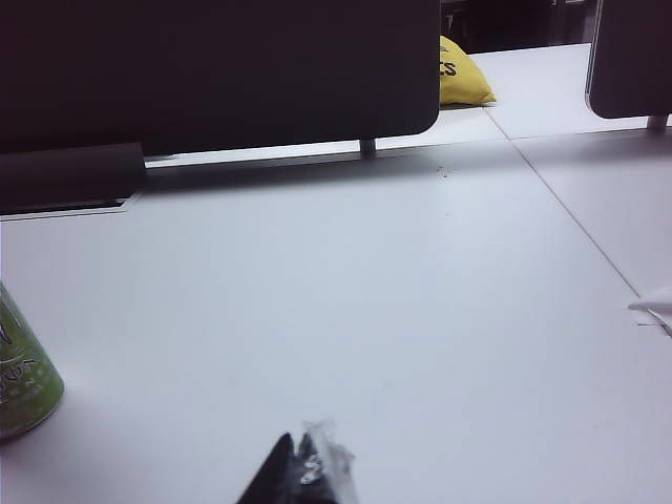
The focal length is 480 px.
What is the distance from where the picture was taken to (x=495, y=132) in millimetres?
712

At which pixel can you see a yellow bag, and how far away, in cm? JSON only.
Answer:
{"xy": [462, 77], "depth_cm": 80.5}

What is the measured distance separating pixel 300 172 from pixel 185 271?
254 millimetres

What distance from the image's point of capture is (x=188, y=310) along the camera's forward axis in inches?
15.60

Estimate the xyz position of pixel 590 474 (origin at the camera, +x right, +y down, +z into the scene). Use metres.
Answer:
(0.124, 0.111, 0.238)

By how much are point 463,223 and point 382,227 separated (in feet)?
0.266

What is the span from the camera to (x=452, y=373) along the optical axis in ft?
1.004

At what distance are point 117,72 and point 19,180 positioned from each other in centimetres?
22.3

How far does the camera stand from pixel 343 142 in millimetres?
702

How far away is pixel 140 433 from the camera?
0.288 m

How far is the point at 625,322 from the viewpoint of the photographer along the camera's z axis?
332mm

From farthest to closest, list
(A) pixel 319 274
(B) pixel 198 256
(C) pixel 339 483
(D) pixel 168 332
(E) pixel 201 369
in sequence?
(B) pixel 198 256
(A) pixel 319 274
(D) pixel 168 332
(E) pixel 201 369
(C) pixel 339 483

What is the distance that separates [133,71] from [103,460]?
51.2 centimetres

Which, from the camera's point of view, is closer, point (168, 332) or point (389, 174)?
point (168, 332)

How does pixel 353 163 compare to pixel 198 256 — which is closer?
pixel 198 256

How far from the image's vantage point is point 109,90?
2.090ft

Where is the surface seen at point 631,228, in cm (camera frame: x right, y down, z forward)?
(26.6, -2.1, 44.1)

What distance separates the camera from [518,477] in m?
0.241
